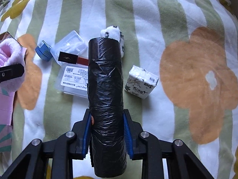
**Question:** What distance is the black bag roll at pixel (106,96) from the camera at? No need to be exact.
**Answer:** It's roughly 11cm from the lens.

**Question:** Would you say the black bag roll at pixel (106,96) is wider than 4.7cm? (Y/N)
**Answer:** N.

